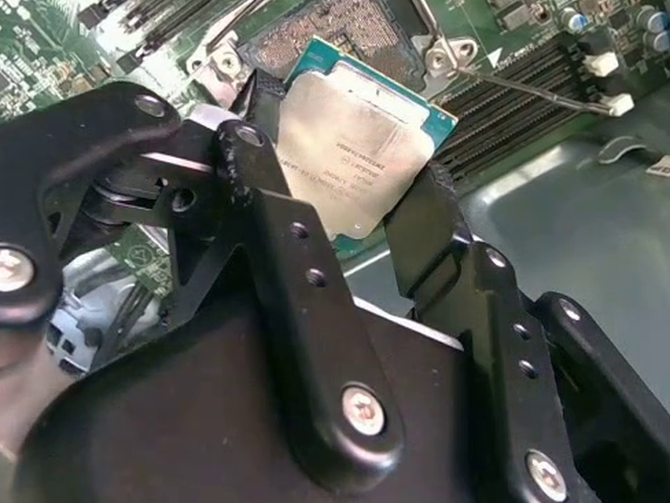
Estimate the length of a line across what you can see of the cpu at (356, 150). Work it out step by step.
Real size ~ 4.3 cm
Edges: (283, 93), (406, 190)
Size in pixels = sqrt((406 - 283)**2 + (190 - 93)**2) = 157 px
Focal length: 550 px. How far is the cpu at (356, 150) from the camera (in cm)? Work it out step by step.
Depth = focal length * real size / size in pixels = 550 * 4.3 / 157 = 15.1 cm
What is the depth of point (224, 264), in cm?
9.3
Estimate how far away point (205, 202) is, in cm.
11.4
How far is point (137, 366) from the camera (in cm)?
6.5
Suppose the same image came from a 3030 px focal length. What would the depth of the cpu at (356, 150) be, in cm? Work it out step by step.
Depth = focal length * real size / size in pixels = 3030 * 4.3 / 157 = 83.0 cm
